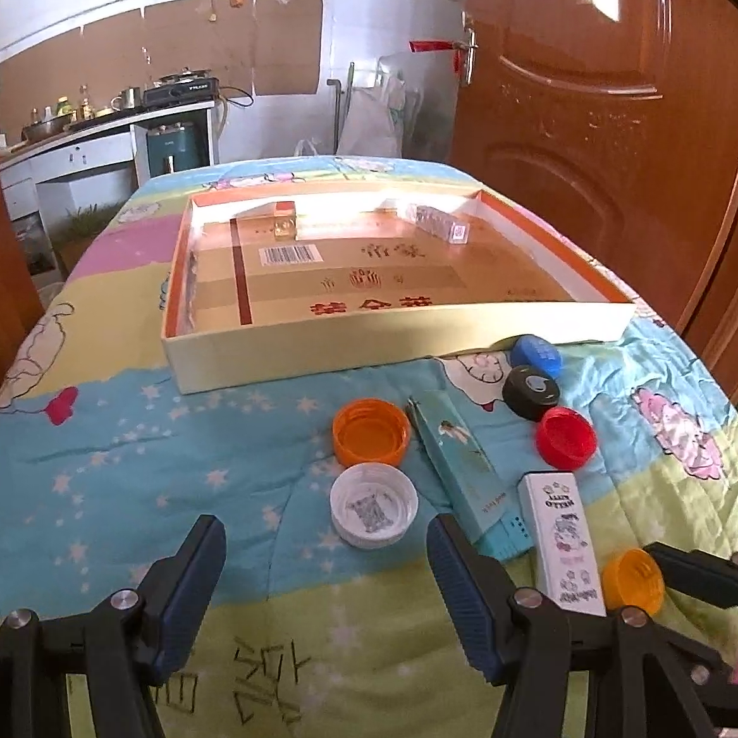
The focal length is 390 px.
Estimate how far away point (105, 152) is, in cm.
111.1
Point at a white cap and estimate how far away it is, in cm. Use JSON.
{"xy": [374, 503], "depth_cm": 13.3}
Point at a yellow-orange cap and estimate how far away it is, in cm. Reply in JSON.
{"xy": [632, 578], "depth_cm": 10.9}
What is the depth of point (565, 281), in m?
0.266
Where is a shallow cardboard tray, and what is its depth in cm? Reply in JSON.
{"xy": [396, 348], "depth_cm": 18.6}
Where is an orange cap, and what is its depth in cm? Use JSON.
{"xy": [370, 430], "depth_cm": 15.5}
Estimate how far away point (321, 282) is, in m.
0.232
